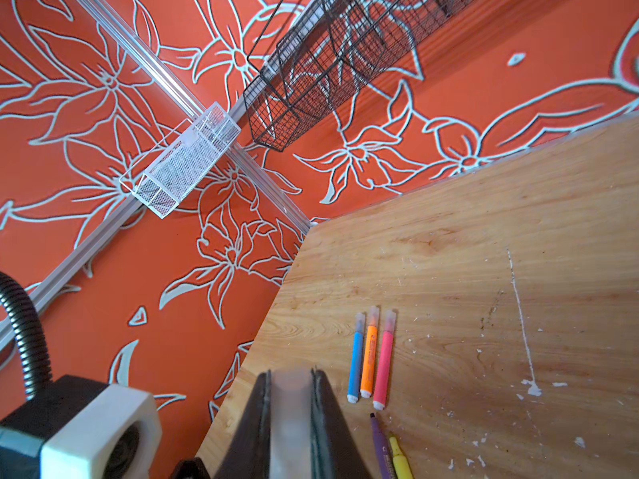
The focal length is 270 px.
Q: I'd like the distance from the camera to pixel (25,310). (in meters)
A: 0.123 meters
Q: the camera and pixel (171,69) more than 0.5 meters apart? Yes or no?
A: yes
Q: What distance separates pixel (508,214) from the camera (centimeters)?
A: 43.2 centimeters
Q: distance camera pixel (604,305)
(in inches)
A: 11.7 inches
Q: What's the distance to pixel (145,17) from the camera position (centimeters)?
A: 57.8 centimeters
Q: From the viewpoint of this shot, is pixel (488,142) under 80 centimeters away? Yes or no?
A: yes
